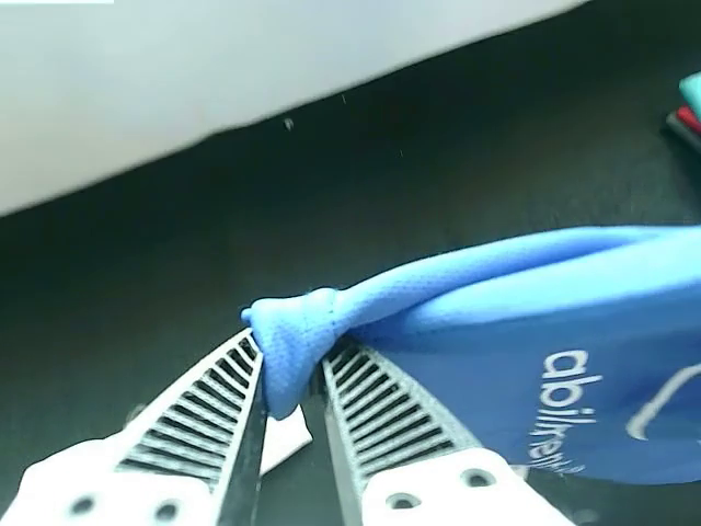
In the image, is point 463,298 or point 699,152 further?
point 699,152

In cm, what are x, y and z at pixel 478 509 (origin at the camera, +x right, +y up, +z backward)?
(2.0, -3.6, -7.2)

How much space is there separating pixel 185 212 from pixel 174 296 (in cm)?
11.9

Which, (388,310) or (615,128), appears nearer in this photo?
(388,310)

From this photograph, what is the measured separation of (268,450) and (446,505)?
14.53 inches

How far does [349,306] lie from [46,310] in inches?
21.75

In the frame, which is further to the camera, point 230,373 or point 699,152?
point 699,152

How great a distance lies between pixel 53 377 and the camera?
506 millimetres

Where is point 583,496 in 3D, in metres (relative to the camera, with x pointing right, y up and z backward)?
(0.172, -0.169, -0.351)

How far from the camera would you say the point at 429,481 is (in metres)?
0.077

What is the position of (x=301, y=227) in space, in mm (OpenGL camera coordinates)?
(-40, 32, -544)

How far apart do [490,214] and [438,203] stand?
0.054 m

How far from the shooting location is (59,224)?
640 millimetres

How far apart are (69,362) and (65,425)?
68mm

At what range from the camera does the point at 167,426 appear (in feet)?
0.298

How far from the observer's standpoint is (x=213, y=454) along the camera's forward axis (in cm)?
8.7

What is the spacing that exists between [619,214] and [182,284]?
0.440 m

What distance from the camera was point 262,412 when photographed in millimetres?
111

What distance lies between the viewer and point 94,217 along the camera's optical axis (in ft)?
2.073

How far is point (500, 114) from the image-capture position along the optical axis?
1.869 ft

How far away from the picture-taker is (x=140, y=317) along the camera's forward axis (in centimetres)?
52.6
